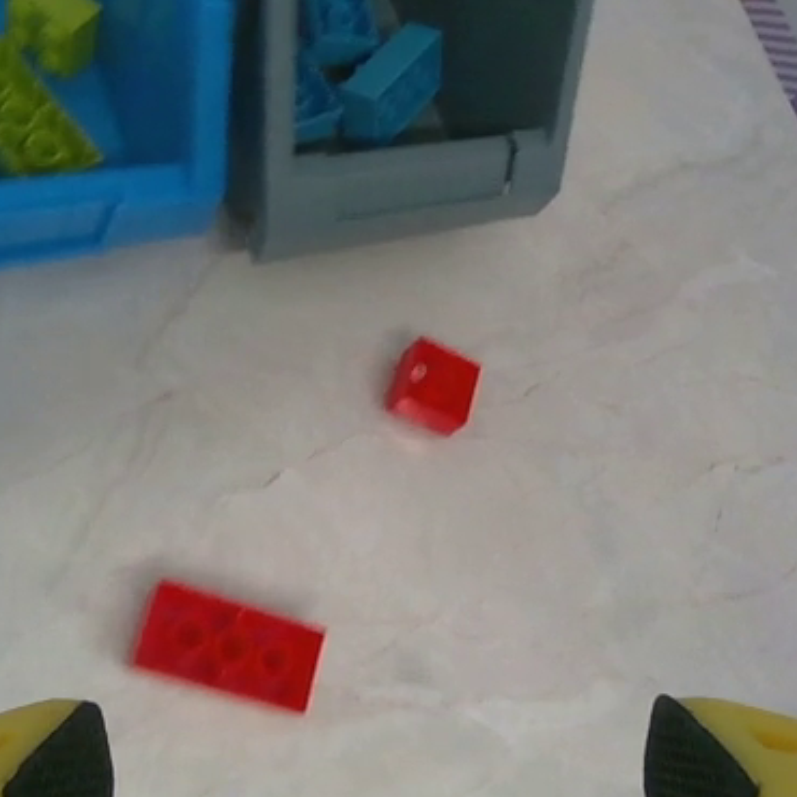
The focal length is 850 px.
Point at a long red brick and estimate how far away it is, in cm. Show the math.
Position in the image: (227, 642)
Edges: (141, 620), (314, 672)
Apparent size = √((314 − 141)² + (672 − 620)²) = 181 px
True size ≈ 6.5 cm
Depth = focal length × true size ÷ apparent size = 850 × 6.5 ÷ 181 = 30.5 cm
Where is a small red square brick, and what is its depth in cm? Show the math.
Position in the image: (429, 384)
Edges: (392, 368), (472, 405)
Apparent size = √((472 − 392)² + (405 − 368)²) = 88 px
True size ≈ 3.9 cm
Depth = focal length × true size ÷ apparent size = 850 × 3.9 ÷ 88 = 37.7 cm
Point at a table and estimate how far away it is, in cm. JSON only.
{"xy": [729, 511], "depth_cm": 43.9}
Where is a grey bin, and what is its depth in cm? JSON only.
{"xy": [384, 194], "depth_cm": 34.8}
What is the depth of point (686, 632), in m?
0.403
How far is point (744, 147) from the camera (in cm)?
54.4
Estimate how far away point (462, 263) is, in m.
0.420
